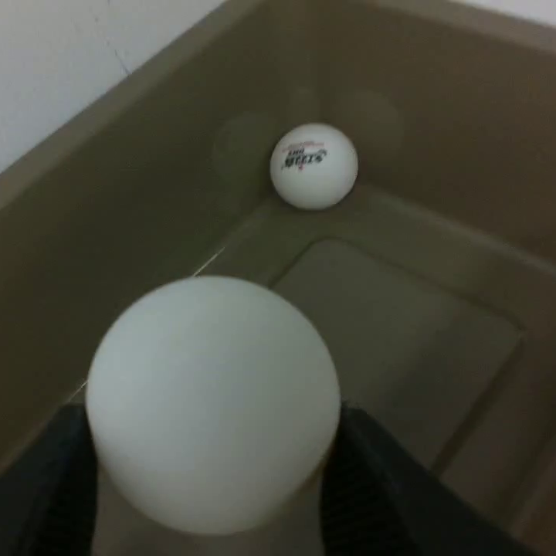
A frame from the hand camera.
The estimated width of the white table tennis ball at pixel (212,383) is 1.5 inches.
